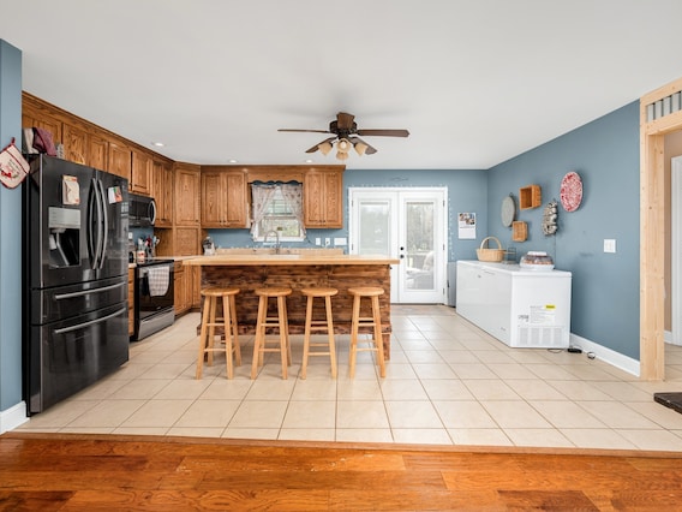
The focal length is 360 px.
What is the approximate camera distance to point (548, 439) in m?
2.10

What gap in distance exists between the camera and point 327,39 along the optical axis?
2194 mm

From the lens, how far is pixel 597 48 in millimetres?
2276

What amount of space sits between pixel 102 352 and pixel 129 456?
1203 millimetres

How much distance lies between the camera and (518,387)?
2837 mm

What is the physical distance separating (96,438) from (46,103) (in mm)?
2898

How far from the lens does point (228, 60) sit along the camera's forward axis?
2.48 metres

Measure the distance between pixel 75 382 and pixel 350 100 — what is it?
3054 mm

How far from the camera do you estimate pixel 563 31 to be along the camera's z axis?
2.10 metres

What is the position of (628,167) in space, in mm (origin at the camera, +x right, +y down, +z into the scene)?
(2553, -783, 3163)

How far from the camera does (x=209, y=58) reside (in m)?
2.45

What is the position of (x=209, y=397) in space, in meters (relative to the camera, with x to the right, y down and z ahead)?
(-0.98, 1.06, 2.70)

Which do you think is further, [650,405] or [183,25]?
[650,405]

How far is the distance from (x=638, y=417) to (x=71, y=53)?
14.6 ft

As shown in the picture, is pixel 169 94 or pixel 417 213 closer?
pixel 169 94

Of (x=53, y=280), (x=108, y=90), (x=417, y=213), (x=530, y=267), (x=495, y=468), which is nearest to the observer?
(x=495, y=468)

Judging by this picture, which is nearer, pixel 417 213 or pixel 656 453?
pixel 656 453

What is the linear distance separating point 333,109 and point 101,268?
2379 millimetres

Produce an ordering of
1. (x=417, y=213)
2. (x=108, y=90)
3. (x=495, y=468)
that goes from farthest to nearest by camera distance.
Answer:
(x=417, y=213)
(x=108, y=90)
(x=495, y=468)

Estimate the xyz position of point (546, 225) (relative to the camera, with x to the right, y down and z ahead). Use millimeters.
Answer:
(2474, -367, 4291)

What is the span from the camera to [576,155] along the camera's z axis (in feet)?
12.6

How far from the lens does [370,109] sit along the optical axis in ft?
11.0

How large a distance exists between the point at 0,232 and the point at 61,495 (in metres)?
1.55
